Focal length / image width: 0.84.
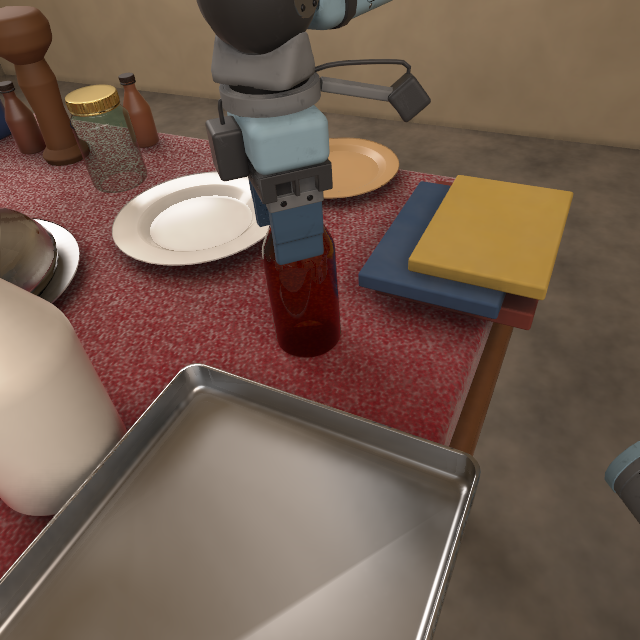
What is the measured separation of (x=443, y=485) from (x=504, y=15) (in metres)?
2.37

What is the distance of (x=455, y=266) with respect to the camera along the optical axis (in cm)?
51.3

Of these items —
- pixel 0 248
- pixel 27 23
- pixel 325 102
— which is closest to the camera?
pixel 0 248

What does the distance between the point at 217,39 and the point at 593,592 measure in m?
1.16

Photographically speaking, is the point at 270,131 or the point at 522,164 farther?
the point at 522,164

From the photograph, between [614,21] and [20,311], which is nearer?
[20,311]

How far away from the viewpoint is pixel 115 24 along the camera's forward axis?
10.139 feet

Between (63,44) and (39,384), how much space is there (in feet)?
12.35

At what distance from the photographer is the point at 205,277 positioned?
62.2 cm

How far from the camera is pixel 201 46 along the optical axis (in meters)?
2.94

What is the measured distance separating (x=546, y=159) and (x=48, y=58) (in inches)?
123.27

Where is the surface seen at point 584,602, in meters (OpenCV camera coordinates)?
(0.507, 0.542, 1.036)

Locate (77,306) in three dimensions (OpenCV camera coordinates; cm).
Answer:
(-26.9, -1.5, 60.0)

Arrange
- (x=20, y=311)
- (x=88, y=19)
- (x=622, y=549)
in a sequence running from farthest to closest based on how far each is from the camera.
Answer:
(x=88, y=19)
(x=622, y=549)
(x=20, y=311)

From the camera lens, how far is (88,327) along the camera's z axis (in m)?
0.57

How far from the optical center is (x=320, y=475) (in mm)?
417

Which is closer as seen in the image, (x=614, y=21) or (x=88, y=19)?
(x=614, y=21)

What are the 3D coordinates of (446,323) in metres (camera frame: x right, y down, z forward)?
(0.126, 0.003, 0.537)

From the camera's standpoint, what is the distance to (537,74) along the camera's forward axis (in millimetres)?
2306

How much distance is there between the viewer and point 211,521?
0.40m

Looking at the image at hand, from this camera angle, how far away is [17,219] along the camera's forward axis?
2.053ft

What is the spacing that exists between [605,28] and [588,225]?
0.82m

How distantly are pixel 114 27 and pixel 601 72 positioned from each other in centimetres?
258.9
